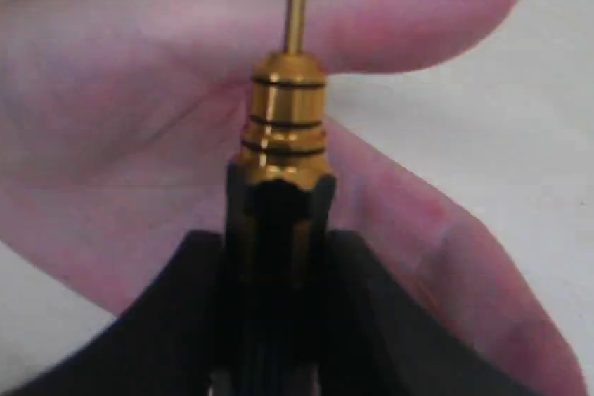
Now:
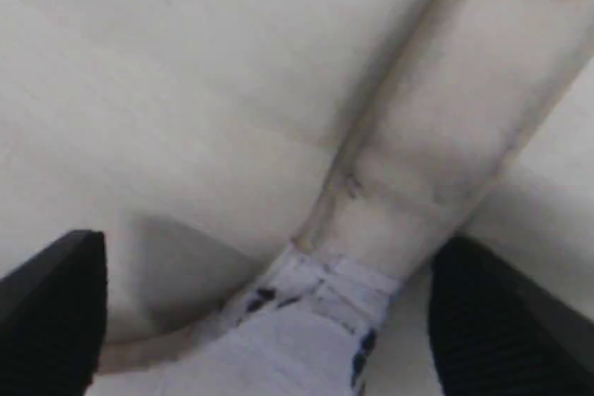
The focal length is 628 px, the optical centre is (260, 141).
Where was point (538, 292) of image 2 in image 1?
on the gripper
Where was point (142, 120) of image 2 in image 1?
out of view
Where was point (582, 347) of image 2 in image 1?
on the gripper
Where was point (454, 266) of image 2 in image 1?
on the gripper
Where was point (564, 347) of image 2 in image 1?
on the gripper
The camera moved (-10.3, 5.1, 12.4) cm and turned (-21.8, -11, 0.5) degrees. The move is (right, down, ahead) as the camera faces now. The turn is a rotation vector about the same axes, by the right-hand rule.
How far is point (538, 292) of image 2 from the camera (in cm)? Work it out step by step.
In image 1: it moves with the camera, so can't triangulate
Depth by eye ≈ 9.4 cm
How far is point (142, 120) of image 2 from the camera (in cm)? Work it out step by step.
In image 1: out of view, so can't triangulate
Depth by eye ≈ 12.5 cm
